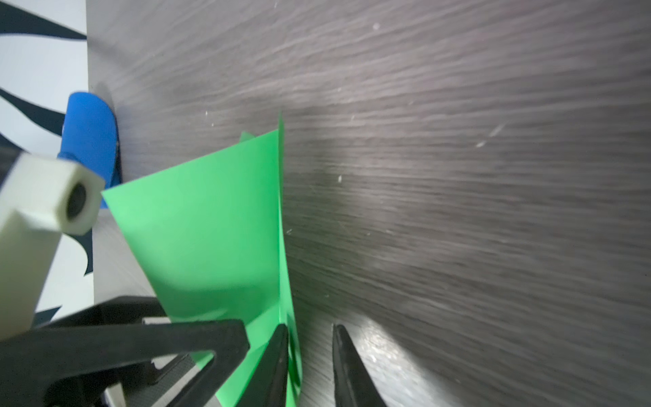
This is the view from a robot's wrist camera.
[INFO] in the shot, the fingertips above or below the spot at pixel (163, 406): Above.
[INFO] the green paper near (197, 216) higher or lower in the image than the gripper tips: Higher.
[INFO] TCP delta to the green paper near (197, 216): Left 51 mm / up 36 mm / forward 31 mm.
